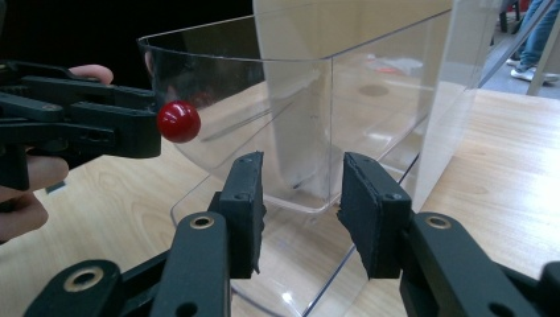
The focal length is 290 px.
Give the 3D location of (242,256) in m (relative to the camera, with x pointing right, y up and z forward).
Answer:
(-0.009, -0.025, 0.073)

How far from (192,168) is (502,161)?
1.123 feet

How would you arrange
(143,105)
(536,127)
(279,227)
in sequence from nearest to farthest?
1. (143,105)
2. (279,227)
3. (536,127)

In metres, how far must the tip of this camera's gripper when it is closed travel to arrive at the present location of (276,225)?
0.153

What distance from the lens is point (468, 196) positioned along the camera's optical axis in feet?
0.857

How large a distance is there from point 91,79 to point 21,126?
0.081 meters

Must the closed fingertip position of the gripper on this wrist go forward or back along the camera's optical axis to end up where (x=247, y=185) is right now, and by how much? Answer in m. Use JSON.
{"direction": "back", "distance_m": 0.034}

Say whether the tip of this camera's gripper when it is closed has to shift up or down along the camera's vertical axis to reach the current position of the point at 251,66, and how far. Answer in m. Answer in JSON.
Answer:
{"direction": "up", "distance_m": 0.041}

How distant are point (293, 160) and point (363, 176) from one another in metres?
0.035

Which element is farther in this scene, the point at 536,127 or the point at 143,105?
the point at 536,127

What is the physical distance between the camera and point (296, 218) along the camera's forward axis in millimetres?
261

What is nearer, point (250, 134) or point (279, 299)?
point (250, 134)

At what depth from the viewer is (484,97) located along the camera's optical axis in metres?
0.418

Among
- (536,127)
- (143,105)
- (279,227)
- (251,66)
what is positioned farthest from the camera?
(536,127)

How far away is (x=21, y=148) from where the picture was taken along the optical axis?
14.0 cm

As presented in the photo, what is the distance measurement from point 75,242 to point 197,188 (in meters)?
0.123

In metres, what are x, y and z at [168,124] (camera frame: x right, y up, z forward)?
(-0.052, 0.016, 0.136)

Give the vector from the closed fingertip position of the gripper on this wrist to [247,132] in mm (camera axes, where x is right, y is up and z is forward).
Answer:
(-23, 20, 15)

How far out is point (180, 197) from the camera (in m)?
0.308

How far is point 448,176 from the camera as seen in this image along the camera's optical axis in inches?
11.31

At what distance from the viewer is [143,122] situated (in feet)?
0.476

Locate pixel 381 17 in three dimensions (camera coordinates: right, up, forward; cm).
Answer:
(9.5, 13.2, 26.6)

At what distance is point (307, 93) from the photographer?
0.318 feet

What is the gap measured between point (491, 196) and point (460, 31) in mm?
173

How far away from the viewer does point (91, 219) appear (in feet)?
0.973

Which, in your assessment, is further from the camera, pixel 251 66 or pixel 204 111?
pixel 204 111

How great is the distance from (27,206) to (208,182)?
0.531 feet
